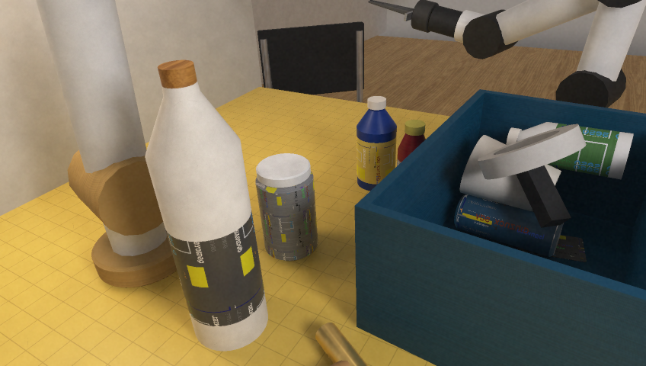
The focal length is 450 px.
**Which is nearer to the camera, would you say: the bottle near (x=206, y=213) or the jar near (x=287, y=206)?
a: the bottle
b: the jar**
a

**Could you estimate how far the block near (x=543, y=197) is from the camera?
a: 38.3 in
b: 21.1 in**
b

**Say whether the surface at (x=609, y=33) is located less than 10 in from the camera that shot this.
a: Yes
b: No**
b

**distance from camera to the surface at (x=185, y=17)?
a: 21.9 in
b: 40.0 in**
b

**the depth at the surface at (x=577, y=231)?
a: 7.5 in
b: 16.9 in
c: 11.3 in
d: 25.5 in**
d

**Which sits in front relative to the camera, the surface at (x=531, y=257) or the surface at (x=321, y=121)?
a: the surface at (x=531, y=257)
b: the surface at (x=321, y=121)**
a

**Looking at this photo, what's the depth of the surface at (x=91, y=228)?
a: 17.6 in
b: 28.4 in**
b

